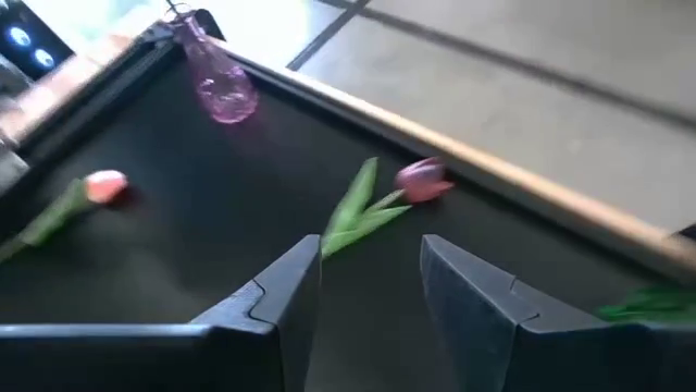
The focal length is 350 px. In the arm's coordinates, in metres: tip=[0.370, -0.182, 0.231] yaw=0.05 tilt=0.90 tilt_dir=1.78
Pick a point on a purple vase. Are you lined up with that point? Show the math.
Purple vase: at (228, 96)
Where the gripper would land if lowered vertically: (409, 345)
Offset right in the picture ≈ -0.200 m
Offset up in the picture ≈ 0.287 m
Picture right, in the arm's axes = (cos(yaw), sin(yaw)) = (cos(0.05), sin(0.05)) = (0.999, 0.050)
Picture up, in the arm's axes = (-sin(yaw), cos(yaw)) = (-0.050, 0.999)
Move = offset right × picture right + offset up × picture up = -0.200 × (0.999, 0.050) + 0.287 × (-0.050, 0.999) = (-0.214, 0.277) m
New position = tip + move = (0.370, -0.182) + (-0.214, 0.277) = (0.156, 0.095) m
Length of the move = √((-0.214)² + 0.277²) = 0.350 m
Lined up (within 0.02 m)? 0.350 ≥ 0.02, so no
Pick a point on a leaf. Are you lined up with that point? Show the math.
Leaf: at (351, 206)
Where the gripper would land if lowered vertically: (409, 345)
Offset right in the picture ≈ -0.048 m
Offset up in the picture ≈ 0.132 m
Picture right, in the arm's axes = (cos(yaw), sin(yaw)) = (cos(0.05), sin(0.05)) = (0.999, 0.050)
Picture up, in the arm's axes = (-sin(yaw), cos(yaw)) = (-0.050, 0.999)
Move = offset right × picture right + offset up × picture up = -0.048 × (0.999, 0.050) + 0.132 × (-0.050, 0.999) = (-0.055, 0.129) m
New position = tip + move = (0.370, -0.182) + (-0.055, 0.129) = (0.315, -0.053) m
Length of the move = √((-0.055)² + 0.129²) = 0.140 m
Lined up (within 0.02 m)? 0.140 ≥ 0.02, so no
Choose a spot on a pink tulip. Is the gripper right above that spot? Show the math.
Pink tulip: at (421, 183)
Where the gripper would land if lowered vertically: (409, 345)
Offset right in the picture ≈ 0.024 m
Offset up in the picture ≈ 0.145 m
Picture right, in the arm's axes = (cos(yaw), sin(yaw)) = (cos(0.05), sin(0.05)) = (0.999, 0.050)
Picture up, in the arm's axes = (-sin(yaw), cos(yaw)) = (-0.050, 0.999)
Move = offset right × picture right + offset up × picture up = 0.024 × (0.999, 0.050) + 0.145 × (-0.050, 0.999) = (0.017, 0.146) m
New position = tip + move = (0.370, -0.182) + (0.017, 0.146) = (0.387, -0.036) m
Length of the move = √(0.017² + 0.146²) = 0.147 m
Lined up (within 0.02 m)? 0.147 ≥ 0.02, so no
